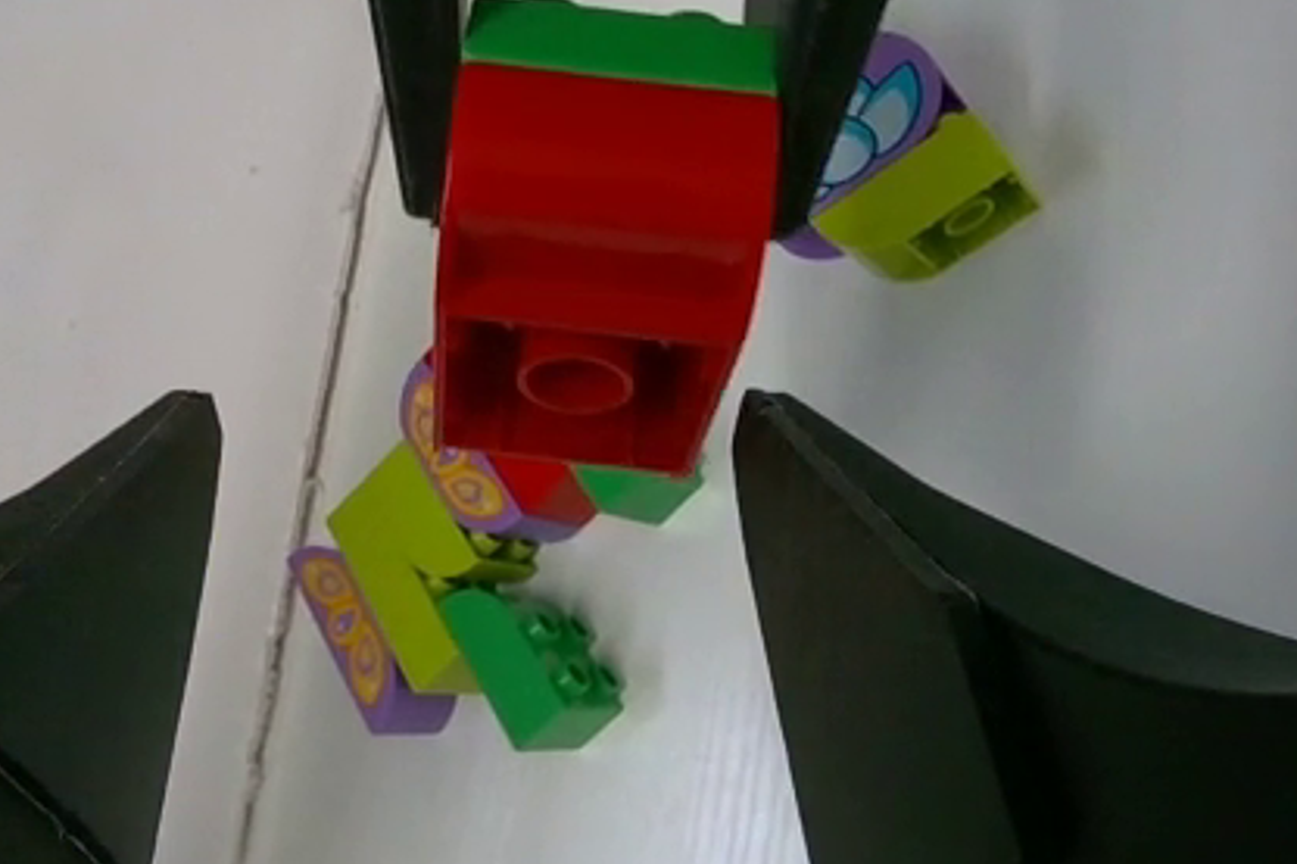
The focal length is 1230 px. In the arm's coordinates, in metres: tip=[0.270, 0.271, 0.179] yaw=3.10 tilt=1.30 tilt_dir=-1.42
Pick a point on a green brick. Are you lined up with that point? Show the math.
Green brick: at (703, 51)
Spot straight below the gripper: (470, 433)
Offset right in the image ≈ 0.042 m
Offset up in the image ≈ 0.029 m
Image right, in the arm's axes = (cos(yaw), sin(yaw)) = (cos(3.10), sin(3.10)) = (-0.999, 0.042)
Image up, in the arm's axes = (-sin(yaw), cos(yaw)) = (-0.042, -0.999)
Move = offset right × image right + offset up × image up = 0.042 × (-0.999, 0.042) + 0.029 × (-0.042, -0.999) = (-0.043, -0.027) m
Target = tip + move = (0.270, 0.271) + (-0.043, -0.027) = (0.227, 0.244) m
Distance to move = √((-0.043)² + (-0.027)²) = 0.051 m
Lined up (within 0.02 m)? 0.051 ≥ 0.02, so no
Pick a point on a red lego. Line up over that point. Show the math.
Red lego: at (606, 201)
Spot straight below the gripper: (470, 433)
Offset right in the image ≈ 0.034 m
Offset up in the image ≈ 0.012 m
Image right, in the arm's axes = (cos(yaw), sin(yaw)) = (cos(3.10), sin(3.10)) = (-0.999, 0.042)
Image up, in the arm's axes = (-sin(yaw), cos(yaw)) = (-0.042, -0.999)
Move = offset right × image right + offset up × image up = 0.034 × (-0.999, 0.042) + 0.012 × (-0.042, -0.999) = (-0.034, -0.011) m
Target = tip + move = (0.270, 0.271) + (-0.034, -0.011) = (0.236, 0.260) m
Distance to move = √((-0.034)² + (-0.011)²) = 0.036 m
Lined up to begin with (within 0.02 m)? 0.036 ≥ 0.02, so no
